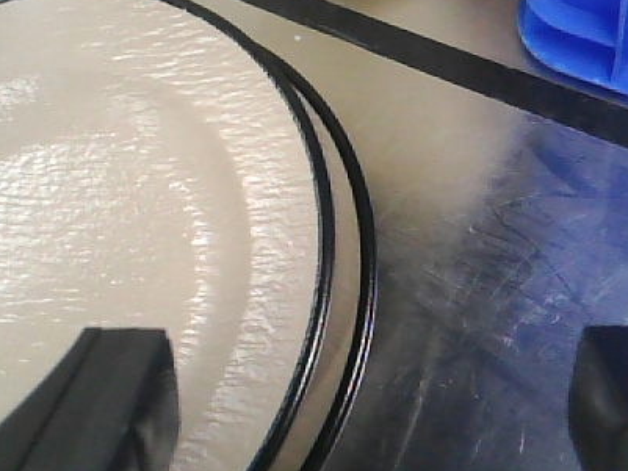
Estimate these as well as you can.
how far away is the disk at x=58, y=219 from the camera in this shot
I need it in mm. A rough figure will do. 287
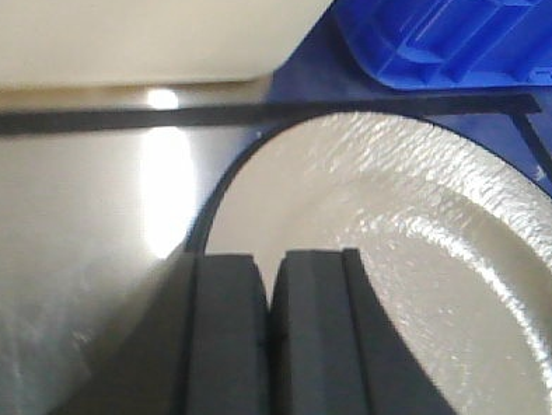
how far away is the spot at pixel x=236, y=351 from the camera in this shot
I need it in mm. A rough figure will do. 90
